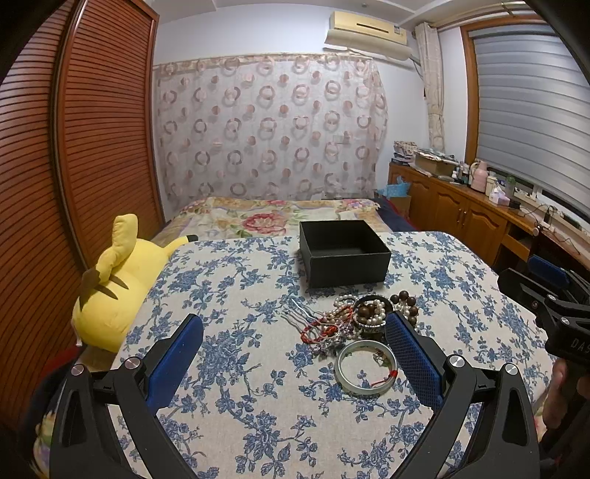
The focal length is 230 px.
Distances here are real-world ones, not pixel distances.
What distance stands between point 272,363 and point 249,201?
139.8cm

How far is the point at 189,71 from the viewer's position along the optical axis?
1485 mm

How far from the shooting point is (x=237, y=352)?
0.241 metres

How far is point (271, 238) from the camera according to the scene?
0.487 meters

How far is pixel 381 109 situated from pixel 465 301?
7.464 feet

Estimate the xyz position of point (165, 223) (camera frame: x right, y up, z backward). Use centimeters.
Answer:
(-84.4, 17.9, -130.3)

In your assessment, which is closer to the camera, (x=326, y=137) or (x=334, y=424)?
(x=334, y=424)

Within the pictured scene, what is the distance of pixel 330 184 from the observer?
2242mm

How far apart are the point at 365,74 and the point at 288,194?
1535 millimetres

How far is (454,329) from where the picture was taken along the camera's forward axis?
252 mm

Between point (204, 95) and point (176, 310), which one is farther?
point (204, 95)

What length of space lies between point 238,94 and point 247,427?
2.294 meters

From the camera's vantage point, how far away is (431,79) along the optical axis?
56.57 inches

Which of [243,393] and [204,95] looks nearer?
[243,393]

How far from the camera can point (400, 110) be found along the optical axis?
1892 millimetres

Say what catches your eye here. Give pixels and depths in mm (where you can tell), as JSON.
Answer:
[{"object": "bed", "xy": [280, 217], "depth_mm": 1337}, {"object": "yellow plush toy", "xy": [114, 279], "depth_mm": 467}, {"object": "cluttered wooden sideboard", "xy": [460, 203], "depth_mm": 1288}, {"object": "wooden wardrobe", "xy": [74, 147]}, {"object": "pale green bangle", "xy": [364, 362]}]

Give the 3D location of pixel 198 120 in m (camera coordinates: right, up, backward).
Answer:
(-0.919, 1.242, -1.758)

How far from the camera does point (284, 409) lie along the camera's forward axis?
0.183 m
